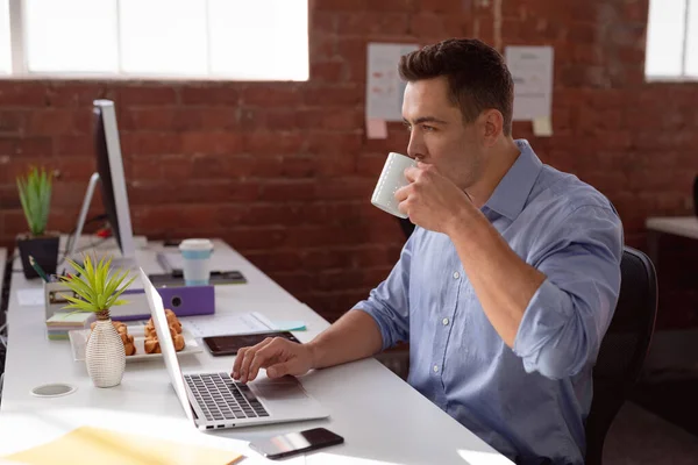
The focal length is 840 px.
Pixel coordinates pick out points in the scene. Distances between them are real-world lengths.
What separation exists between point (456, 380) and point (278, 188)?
1853mm

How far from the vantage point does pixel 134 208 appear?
3.18 meters

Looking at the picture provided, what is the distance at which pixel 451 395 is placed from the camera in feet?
5.22

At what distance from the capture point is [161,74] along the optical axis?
3.21m

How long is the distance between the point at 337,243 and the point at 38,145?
1202 mm

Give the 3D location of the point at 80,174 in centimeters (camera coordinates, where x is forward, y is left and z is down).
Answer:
(312, 100, -21)

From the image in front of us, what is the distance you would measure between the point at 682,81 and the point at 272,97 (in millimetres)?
1839

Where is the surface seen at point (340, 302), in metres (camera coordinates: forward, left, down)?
(3.47, 0.04, 0.29)

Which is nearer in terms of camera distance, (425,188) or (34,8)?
(425,188)

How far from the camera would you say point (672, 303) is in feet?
12.5

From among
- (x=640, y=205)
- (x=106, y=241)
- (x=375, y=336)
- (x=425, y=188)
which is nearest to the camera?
(x=425, y=188)

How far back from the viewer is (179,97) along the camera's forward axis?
10.4ft

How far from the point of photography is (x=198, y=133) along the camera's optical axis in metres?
3.20

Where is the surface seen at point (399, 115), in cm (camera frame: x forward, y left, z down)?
(341, -21, -48)

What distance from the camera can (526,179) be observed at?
1.57m

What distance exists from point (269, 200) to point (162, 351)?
1853 mm

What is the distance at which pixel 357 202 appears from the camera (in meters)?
3.41

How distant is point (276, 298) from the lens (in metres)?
2.22

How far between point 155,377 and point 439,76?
0.77 meters

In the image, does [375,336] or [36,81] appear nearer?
[375,336]

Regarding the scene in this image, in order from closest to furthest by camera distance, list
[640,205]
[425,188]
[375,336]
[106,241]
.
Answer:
[425,188]
[375,336]
[106,241]
[640,205]

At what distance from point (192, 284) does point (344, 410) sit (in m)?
1.02
